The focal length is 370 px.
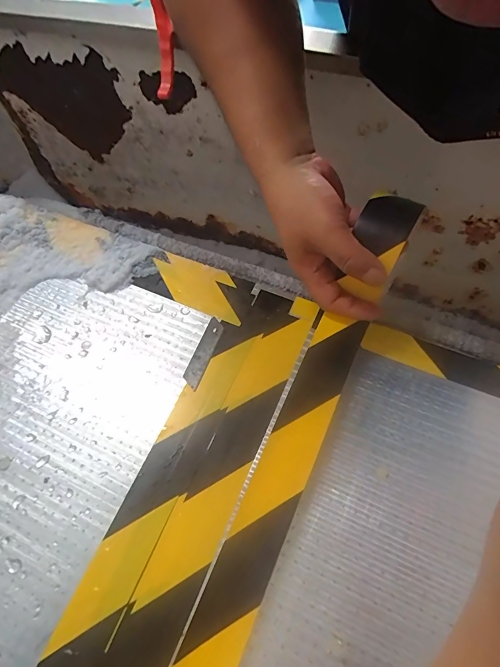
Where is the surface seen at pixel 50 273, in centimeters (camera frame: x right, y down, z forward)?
(-22.0, -6.6, 40.8)

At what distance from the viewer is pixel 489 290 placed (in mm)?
506

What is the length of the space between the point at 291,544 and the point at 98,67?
1.774 feet

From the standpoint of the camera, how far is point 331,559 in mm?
276

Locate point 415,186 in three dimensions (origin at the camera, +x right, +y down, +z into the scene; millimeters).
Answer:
(191, -169, 427)

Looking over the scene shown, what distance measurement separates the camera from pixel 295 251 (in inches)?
11.65

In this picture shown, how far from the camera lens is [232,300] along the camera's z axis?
1.248 ft

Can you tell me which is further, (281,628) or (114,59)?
(114,59)

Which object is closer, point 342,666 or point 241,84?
point 342,666

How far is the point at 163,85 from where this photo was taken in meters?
0.369

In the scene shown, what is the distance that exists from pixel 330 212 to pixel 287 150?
2.44 inches

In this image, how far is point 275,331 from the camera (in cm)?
36.4

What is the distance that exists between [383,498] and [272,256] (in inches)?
16.95

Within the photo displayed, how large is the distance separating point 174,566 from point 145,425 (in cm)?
11.2

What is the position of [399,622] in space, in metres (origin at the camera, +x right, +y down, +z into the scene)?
(0.103, 0.201, 0.256)

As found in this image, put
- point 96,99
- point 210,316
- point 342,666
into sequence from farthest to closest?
point 96,99 → point 210,316 → point 342,666

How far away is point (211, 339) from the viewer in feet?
1.190

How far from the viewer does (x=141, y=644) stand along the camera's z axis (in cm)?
25.8

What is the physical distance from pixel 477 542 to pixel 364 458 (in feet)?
0.319

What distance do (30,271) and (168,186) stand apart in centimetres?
26.0

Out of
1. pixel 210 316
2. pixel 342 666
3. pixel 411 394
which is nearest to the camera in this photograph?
pixel 342 666

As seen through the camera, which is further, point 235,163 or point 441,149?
point 235,163

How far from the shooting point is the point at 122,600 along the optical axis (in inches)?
10.67
